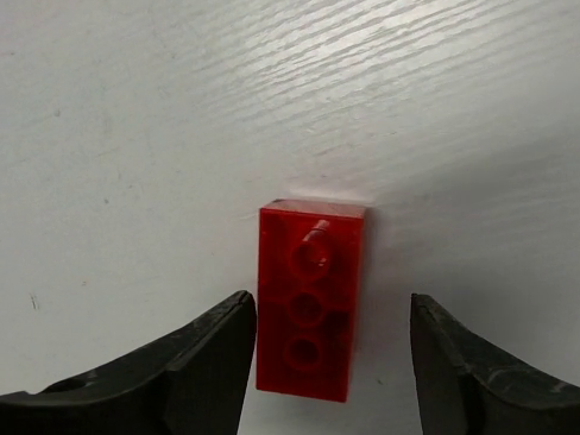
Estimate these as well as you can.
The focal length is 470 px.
> Tell me the sideways distance I'd have to cover to line up with the red lego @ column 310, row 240.
0.006 metres to the left, approximately.
